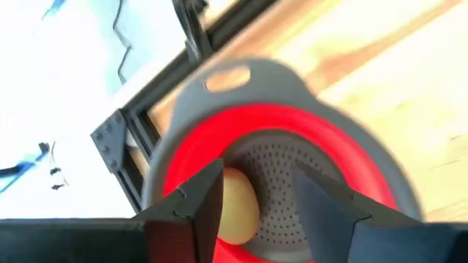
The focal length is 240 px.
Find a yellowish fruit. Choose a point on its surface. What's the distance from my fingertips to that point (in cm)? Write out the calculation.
Where the fingertips would meet: at (257, 174), depth ≈ 11.0 cm
Yellowish fruit: at (241, 211), depth ≈ 22.3 cm
Forward = object depth − fingertip depth = 22.3 − 11.0 = 11.3 cm
Right of the fingertips ≈ -0.5 cm
Down from the fingertips ≈ 5.5 cm
Total distance = √(forward² + right² + down²) = √(11.3² + (-0.5)² + 5.5²) = 12.6 cm
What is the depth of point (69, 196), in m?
0.368
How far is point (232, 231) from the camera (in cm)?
22.5
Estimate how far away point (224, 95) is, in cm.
16.9
